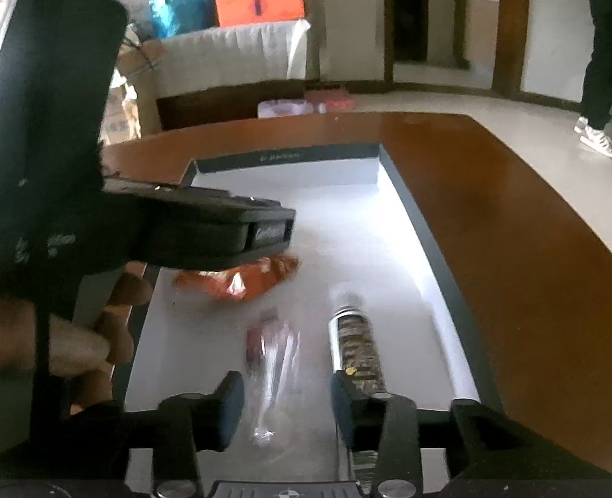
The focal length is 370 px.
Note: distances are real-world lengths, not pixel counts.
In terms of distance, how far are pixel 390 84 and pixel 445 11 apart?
174.3cm

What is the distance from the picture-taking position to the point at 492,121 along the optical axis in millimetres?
1899

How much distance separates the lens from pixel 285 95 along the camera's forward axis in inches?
71.93

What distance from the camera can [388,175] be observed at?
0.289 metres

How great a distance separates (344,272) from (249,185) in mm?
131

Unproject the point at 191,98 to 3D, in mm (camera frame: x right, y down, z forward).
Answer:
(-584, -801, 1784)

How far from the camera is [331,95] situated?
195.0 centimetres

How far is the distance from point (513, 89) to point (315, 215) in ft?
9.050

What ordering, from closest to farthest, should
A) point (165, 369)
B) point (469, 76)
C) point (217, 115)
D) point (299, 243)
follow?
point (165, 369) → point (299, 243) → point (217, 115) → point (469, 76)

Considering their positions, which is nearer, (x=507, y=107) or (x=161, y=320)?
(x=161, y=320)

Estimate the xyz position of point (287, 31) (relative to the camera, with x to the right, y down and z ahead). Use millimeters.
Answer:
(-76, -1070, 1600)

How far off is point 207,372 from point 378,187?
0.218 metres

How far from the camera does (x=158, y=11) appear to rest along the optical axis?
1.525m

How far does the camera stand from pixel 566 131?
6.351ft

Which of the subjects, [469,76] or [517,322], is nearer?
[517,322]

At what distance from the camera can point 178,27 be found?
1.591 meters

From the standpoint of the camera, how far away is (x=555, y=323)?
0.204 metres

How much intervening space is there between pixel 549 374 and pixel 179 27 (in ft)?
6.641

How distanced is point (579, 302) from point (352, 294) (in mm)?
173

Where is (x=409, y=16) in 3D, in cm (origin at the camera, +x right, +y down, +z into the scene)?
(101.1, -227.0, 300.5)

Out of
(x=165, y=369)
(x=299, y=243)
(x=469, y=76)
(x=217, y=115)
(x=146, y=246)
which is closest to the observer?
(x=146, y=246)

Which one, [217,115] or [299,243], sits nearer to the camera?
[299,243]

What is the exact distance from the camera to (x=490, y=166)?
1.212 ft
